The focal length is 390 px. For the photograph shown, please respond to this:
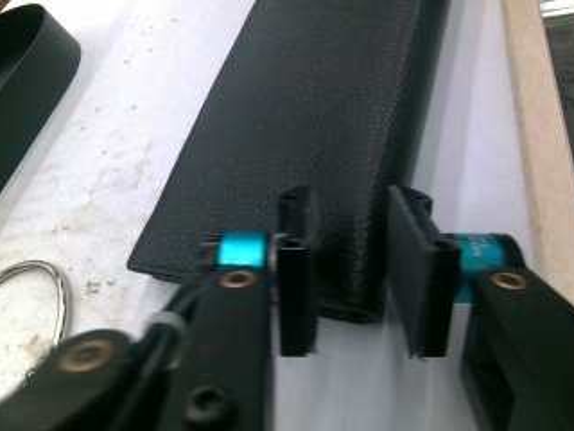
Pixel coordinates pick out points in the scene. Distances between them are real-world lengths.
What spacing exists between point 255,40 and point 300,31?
2.4 cm

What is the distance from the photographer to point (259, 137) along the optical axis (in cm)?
15.4

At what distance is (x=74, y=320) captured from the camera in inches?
6.42

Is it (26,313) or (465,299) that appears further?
(26,313)

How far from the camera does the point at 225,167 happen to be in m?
0.15

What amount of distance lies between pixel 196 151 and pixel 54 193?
4.05 inches

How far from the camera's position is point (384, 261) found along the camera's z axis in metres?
0.10

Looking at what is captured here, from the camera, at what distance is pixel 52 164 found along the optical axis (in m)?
0.24

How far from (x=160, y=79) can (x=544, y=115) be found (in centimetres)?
19.9

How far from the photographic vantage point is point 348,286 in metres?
0.10

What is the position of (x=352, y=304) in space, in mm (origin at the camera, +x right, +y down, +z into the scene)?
(16, 22, 95)

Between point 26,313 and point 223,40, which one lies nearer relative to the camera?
point 26,313

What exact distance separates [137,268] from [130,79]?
148 millimetres

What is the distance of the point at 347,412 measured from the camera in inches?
3.99

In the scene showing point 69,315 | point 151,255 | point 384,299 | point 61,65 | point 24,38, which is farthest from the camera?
point 24,38

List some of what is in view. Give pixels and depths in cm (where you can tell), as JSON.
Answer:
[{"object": "black leather wallet", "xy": [314, 108], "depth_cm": 14.7}, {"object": "key ring", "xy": [0, 297]}]

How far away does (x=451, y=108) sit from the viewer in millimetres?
134

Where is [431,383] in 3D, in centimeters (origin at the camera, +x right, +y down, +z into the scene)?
(3.7, 4.3, 9.6)
